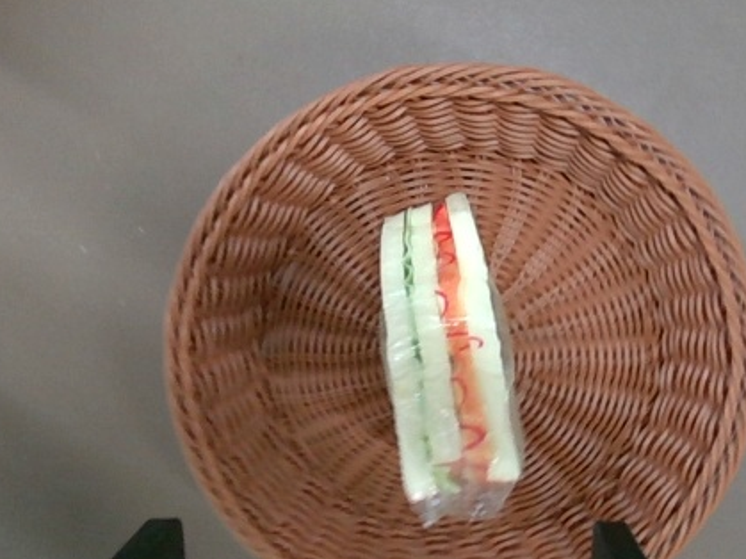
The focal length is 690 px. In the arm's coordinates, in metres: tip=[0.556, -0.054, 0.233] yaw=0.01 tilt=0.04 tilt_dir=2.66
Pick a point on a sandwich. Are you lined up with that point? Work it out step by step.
Sandwich: pixel (447, 364)
Where the gripper would land: (423, 394)
Offset right in the picture ≈ 0.009 m
Offset up in the picture ≈ 0.011 m
Picture right, in the arm's axes = (cos(yaw), sin(yaw)) = (cos(0.01), sin(0.01)) = (1.000, 0.010)
Picture up, in the arm's axes = (-sin(yaw), cos(yaw)) = (-0.010, 1.000)
Move = offset right · picture right + offset up · picture up = 0.009 · (1.000, 0.010) + 0.011 · (-0.010, 1.000) = (0.009, 0.011) m
Target = tip + move = (0.556, -0.054) + (0.009, 0.011) = (0.565, -0.043) m
Length of the move = √(0.009² + 0.011²) = 0.014 m
Lined up (within 0.02 m)? 0.014 < 0.02, so yes
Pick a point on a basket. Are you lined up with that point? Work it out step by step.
Basket: pixel (618, 319)
Where the gripper would land: (423, 394)
Offset right in the picture ≈ 0.099 m
Offset up in the picture ≈ 0.015 m
Picture right, in the arm's axes = (cos(yaw), sin(yaw)) = (cos(0.01), sin(0.01)) = (1.000, 0.010)
Picture up, in the arm's axes = (-sin(yaw), cos(yaw)) = (-0.010, 1.000)
Move = offset right · picture right + offset up · picture up = 0.099 · (1.000, 0.010) + 0.015 · (-0.010, 1.000) = (0.099, 0.016) m
Target = tip + move = (0.556, -0.054) + (0.099, 0.016) = (0.655, -0.038) m
Length of the move = √(0.099² + 0.016²) = 0.100 m
Lined up (within 0.02 m)? 0.100 ≥ 0.02, so no
